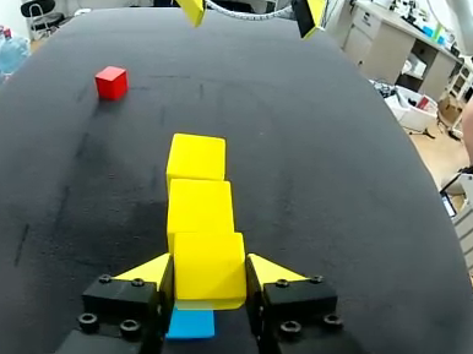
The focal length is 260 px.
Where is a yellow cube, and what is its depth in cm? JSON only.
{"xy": [201, 203], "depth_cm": 12.3}
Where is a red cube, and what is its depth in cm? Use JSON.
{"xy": [112, 80], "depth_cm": 29.0}
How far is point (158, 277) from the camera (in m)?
0.09
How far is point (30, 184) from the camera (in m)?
0.22
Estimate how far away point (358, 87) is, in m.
0.41
